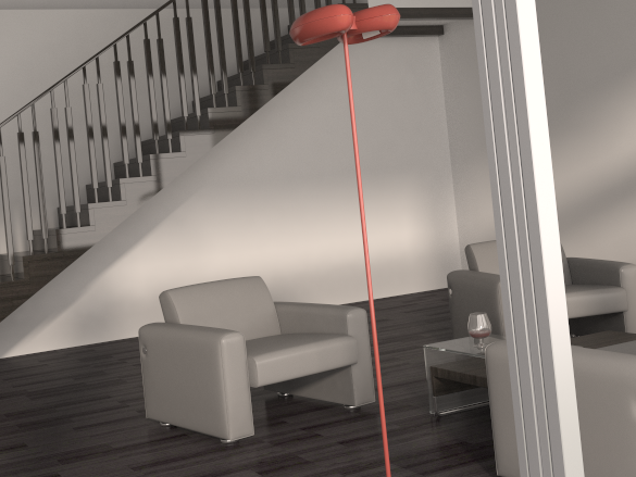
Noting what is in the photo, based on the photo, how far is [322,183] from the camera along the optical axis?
9.66 metres

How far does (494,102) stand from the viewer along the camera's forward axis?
2.28 metres

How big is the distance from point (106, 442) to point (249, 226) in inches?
178

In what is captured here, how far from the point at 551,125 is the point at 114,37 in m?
4.11

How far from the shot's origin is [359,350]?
16.8ft

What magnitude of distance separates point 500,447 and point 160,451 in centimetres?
173

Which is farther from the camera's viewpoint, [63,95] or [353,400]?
[63,95]

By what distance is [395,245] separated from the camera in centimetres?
1009

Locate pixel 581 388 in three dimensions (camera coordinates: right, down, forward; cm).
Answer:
(87, 49, 331)

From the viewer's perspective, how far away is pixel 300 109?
9545 millimetres

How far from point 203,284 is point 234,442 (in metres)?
1.02

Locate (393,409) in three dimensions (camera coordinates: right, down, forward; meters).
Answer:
(0.39, 0.88, 5.13)

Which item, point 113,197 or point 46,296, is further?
point 46,296

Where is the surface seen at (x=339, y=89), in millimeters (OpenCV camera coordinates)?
(220, -1515, 9764)

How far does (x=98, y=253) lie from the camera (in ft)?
28.0

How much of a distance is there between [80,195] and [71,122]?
1.18m

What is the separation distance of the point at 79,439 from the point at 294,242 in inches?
185

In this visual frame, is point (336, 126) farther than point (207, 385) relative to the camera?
Yes

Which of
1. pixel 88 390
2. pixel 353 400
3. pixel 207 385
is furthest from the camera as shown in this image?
pixel 88 390

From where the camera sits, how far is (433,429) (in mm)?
4650

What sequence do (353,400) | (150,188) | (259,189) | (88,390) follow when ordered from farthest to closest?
(259,189)
(150,188)
(88,390)
(353,400)

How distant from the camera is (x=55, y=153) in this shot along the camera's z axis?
24.2 feet

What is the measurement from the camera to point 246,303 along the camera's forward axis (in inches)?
214
